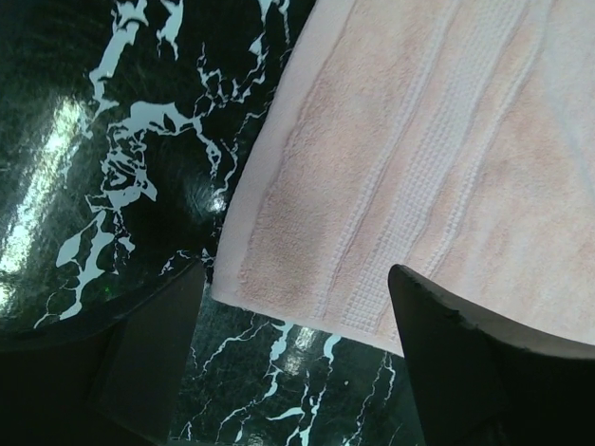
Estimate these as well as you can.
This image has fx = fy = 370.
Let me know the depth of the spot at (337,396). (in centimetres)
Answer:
The spot at (337,396) sits 23.1 centimetres from the camera.
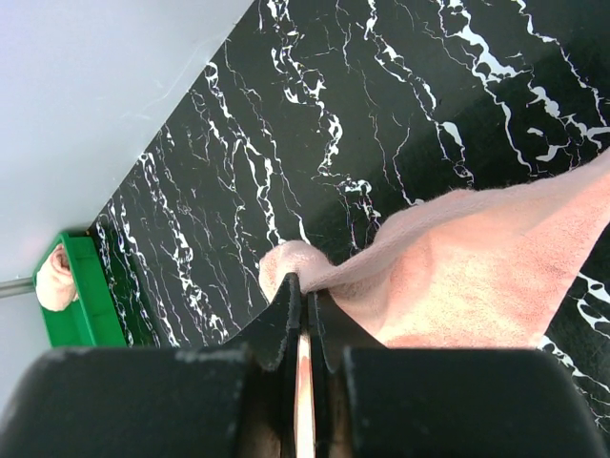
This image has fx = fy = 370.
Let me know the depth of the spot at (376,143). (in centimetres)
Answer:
The spot at (376,143) sits 37.5 centimetres from the camera.
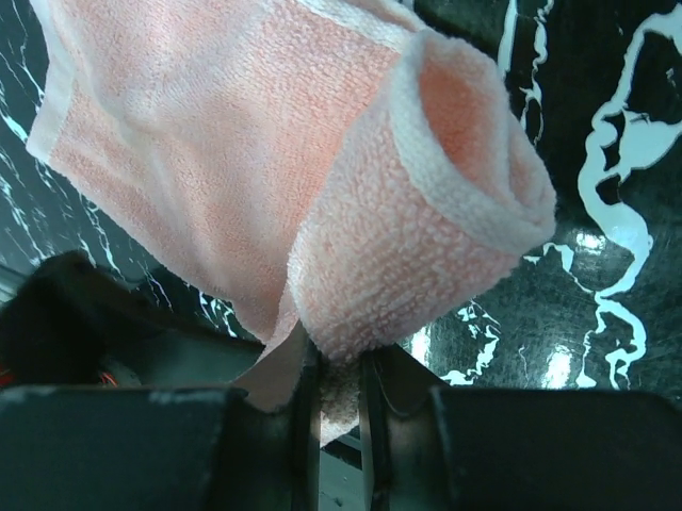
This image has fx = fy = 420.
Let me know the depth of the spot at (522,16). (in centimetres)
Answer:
The spot at (522,16) sits 12.1 centimetres from the camera.
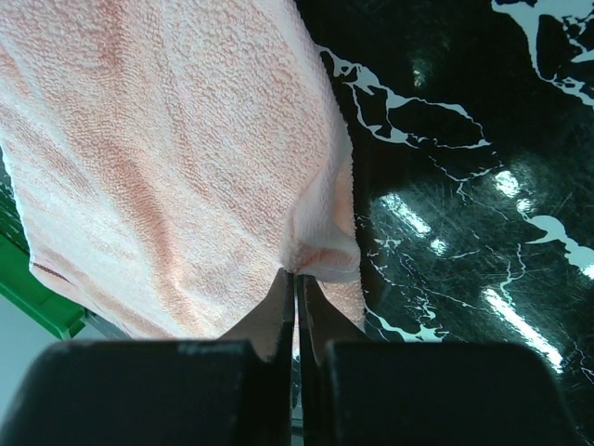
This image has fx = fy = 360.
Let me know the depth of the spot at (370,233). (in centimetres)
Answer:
The spot at (370,233) sits 15.7 centimetres from the camera.
